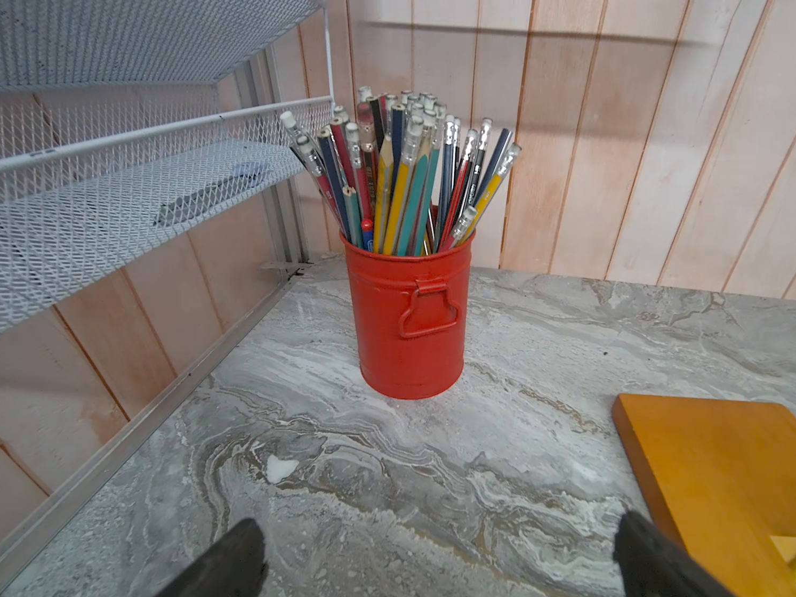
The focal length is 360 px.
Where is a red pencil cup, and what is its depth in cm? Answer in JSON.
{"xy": [408, 294], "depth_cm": 23.2}
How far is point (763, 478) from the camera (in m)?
0.217
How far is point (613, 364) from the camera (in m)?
0.323
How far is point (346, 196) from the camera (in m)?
0.199
